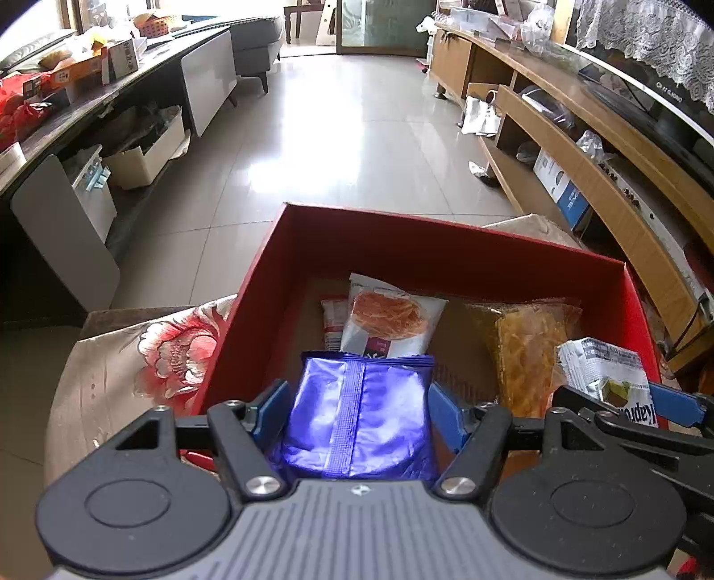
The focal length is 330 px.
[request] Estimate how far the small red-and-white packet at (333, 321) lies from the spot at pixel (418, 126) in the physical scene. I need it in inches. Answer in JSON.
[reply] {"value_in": 42.7}
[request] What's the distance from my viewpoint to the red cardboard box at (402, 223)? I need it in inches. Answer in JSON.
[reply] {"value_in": 8.8}
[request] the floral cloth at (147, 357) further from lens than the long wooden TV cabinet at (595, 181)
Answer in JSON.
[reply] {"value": false}
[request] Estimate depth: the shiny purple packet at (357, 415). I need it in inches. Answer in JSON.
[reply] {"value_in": 5.2}
